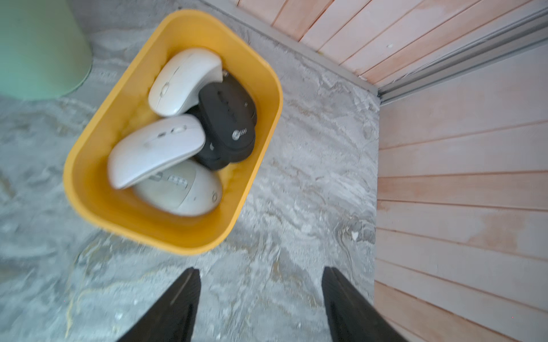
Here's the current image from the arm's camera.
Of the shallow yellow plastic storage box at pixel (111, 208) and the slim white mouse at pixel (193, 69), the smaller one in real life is the slim white mouse.
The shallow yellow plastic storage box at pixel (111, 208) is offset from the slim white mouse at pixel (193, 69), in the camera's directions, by 2.8 inches left, 6.0 inches down and 1.5 inches back.
